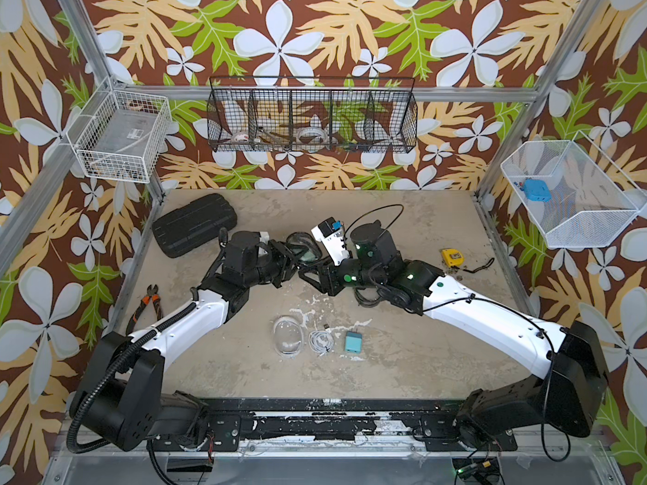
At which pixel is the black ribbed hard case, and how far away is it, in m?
(212, 214), 1.098 m
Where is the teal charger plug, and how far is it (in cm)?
(353, 341), 87.3 cm
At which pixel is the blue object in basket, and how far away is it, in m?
(534, 189), 0.872 m
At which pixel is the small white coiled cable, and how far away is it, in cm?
(322, 341), 89.1 cm
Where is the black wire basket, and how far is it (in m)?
(253, 115), 0.985 m
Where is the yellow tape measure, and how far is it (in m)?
(453, 258), 1.031 m
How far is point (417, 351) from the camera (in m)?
0.88
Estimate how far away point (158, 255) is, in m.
1.04
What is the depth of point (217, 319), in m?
0.60
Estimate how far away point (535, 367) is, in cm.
44.7
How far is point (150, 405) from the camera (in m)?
0.44
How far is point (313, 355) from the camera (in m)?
0.87
